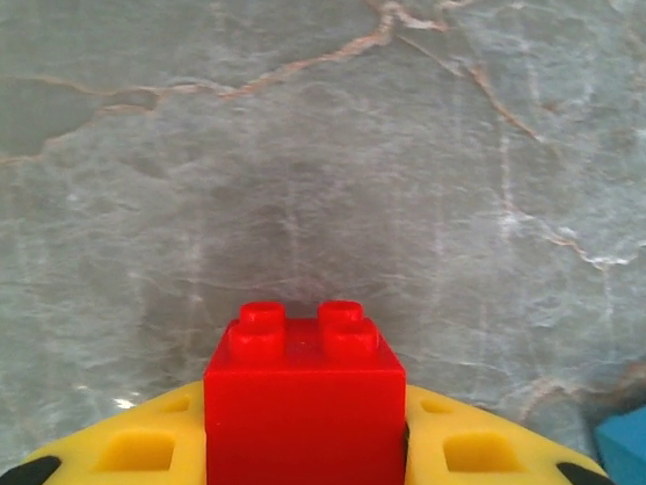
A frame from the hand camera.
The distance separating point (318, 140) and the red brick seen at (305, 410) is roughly 0.06 m.
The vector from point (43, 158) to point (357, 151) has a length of 0.07 m.
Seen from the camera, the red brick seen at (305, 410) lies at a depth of 0.07 m.
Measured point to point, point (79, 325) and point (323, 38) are 0.08 m apart.
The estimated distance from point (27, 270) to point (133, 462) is 0.05 m.
